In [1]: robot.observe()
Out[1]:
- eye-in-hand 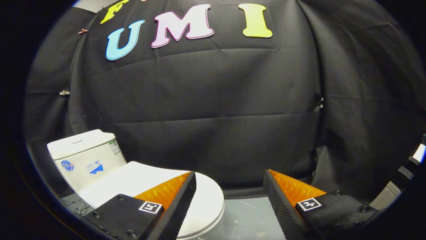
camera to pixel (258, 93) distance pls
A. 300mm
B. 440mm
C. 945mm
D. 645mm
D.

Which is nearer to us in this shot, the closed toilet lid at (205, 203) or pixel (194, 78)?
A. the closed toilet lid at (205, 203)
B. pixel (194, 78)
A.

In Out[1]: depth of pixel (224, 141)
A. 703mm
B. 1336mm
A.

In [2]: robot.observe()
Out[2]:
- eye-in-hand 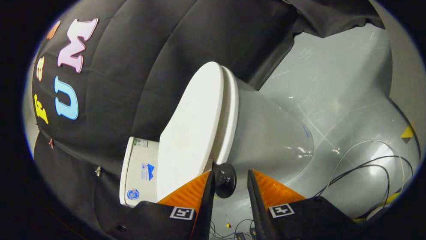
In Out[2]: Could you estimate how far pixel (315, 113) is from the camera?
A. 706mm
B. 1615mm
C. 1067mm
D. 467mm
D.

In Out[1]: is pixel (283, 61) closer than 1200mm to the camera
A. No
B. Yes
B.

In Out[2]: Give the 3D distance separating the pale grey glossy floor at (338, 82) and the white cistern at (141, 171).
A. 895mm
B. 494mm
A.

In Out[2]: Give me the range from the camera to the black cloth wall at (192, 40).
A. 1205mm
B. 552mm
B.

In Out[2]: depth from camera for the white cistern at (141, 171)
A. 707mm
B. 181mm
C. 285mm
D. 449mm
D.

